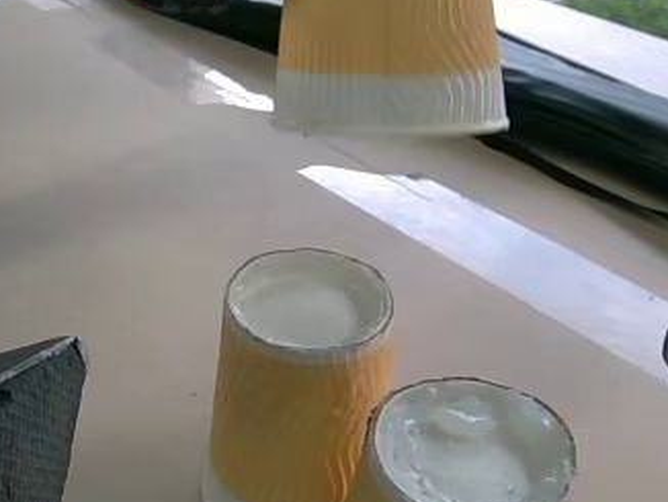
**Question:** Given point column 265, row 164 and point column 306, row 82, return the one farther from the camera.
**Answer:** My answer is point column 265, row 164.

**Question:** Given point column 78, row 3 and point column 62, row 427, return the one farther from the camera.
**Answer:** My answer is point column 78, row 3.

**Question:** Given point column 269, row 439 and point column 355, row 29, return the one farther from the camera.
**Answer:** My answer is point column 355, row 29.

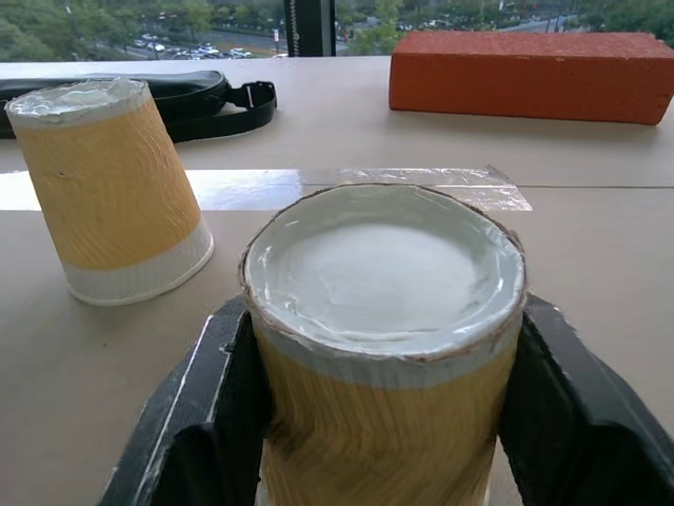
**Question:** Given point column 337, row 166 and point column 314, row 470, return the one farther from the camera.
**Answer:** My answer is point column 337, row 166.

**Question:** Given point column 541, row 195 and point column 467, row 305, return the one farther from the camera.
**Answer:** My answer is point column 541, row 195.

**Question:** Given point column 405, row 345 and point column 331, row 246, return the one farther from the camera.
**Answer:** My answer is point column 331, row 246.

